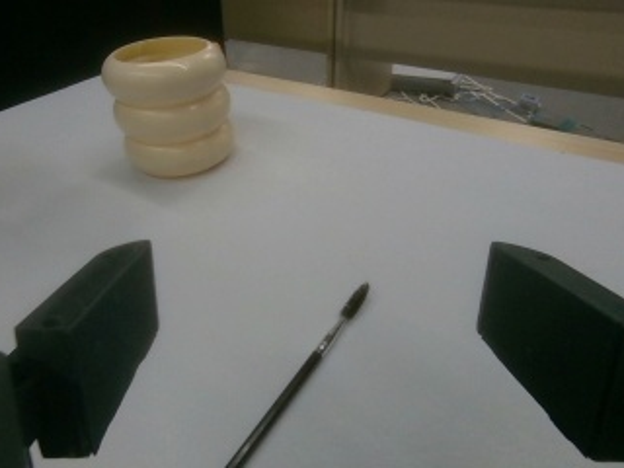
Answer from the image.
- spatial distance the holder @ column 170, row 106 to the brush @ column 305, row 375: 23 cm
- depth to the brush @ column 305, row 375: 22 cm
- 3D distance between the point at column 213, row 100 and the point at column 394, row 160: 17 cm
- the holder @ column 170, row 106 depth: 33 cm
